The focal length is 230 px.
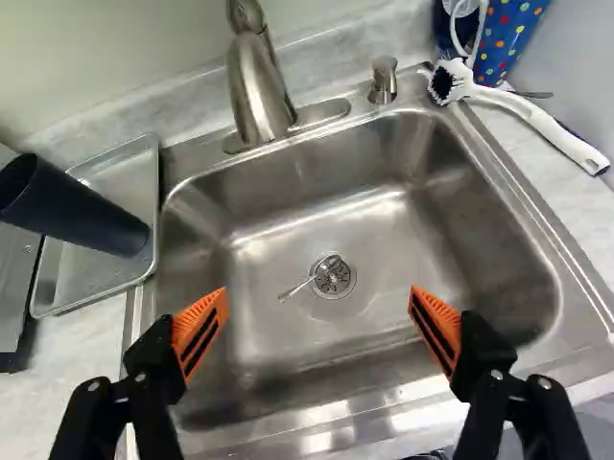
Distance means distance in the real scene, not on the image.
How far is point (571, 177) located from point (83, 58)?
774mm

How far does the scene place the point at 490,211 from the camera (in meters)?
0.345

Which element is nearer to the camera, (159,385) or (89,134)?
(159,385)

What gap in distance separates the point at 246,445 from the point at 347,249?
1.292 feet

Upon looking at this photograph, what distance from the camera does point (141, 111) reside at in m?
0.434

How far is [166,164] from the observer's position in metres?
0.463

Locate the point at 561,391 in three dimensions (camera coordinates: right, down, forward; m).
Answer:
(0.105, 0.065, 0.094)

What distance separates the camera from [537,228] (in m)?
0.296

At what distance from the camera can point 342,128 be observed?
0.428 metres

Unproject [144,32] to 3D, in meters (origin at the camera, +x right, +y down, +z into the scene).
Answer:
(-0.273, -0.332, 0.354)

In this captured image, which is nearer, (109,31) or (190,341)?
(190,341)

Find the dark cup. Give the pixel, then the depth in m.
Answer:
[82, 211], 0.295 m

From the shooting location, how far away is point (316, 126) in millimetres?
429

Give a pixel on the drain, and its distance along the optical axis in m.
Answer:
(337, 280), 0.536 m

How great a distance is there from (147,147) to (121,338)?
1.233ft

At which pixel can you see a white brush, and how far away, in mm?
(523,107), 348 mm

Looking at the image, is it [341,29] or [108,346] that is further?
[341,29]

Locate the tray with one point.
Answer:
[95,273]

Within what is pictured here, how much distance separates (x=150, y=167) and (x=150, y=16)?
244 mm

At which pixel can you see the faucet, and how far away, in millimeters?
(256, 91), 192 millimeters

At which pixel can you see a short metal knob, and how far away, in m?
[384,79], 0.397 m

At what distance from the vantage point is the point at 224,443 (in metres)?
0.264

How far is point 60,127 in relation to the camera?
42.7 cm
